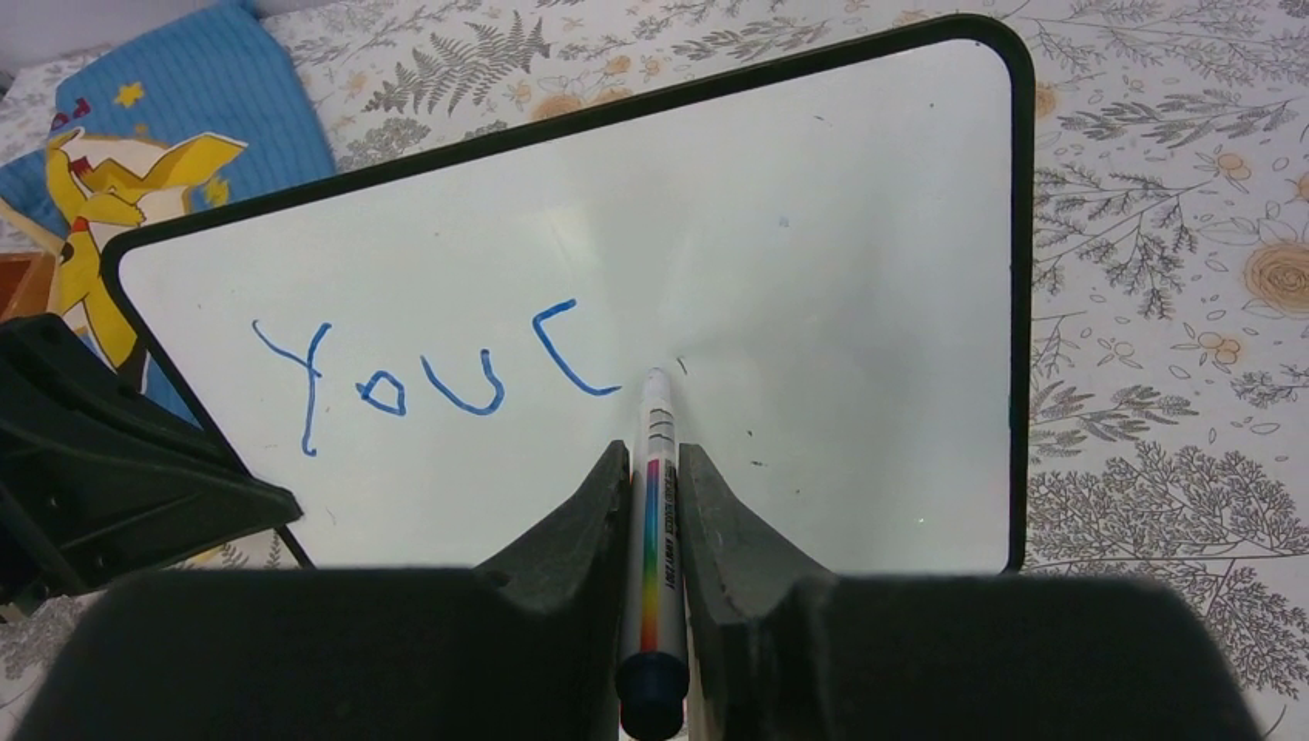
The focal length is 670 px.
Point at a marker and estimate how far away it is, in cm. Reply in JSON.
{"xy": [652, 680], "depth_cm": 8.2}
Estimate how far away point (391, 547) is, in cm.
28.3
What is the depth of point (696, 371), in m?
0.225
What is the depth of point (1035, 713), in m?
0.030
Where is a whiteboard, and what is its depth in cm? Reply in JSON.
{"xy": [752, 240], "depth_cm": 20.1}
